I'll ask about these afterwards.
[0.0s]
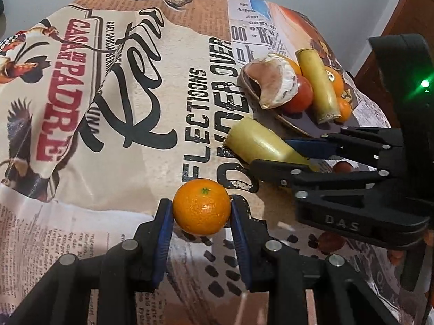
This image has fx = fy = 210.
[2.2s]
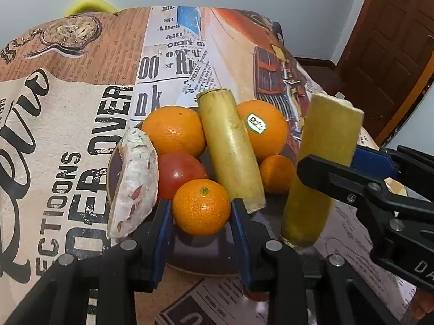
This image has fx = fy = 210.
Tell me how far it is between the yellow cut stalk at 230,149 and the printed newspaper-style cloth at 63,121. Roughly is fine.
20 centimeters
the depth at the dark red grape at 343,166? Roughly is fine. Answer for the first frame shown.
20 centimeters
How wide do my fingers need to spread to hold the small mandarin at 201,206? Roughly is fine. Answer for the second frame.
3 centimeters
